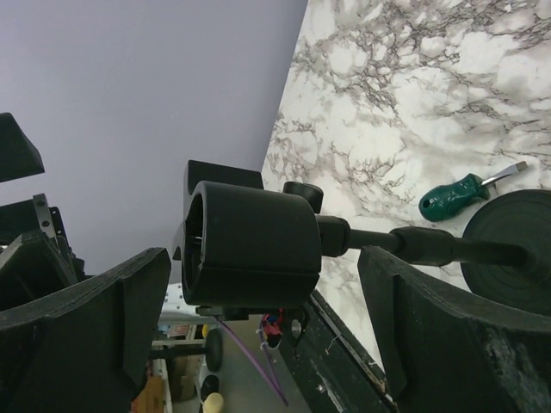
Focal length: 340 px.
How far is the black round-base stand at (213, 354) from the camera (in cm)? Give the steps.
Real size ≈ 10.7 cm
Edge pixels: (213, 329), (213, 372)
Size in the image = 372 − 329 = 43 px
Distance from the camera = focal length × real size ÷ size in the image = 340 × 10.7 ÷ 43 = 84.6 cm
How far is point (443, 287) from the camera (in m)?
0.092
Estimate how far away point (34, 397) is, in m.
0.068
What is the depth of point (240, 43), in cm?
70.7
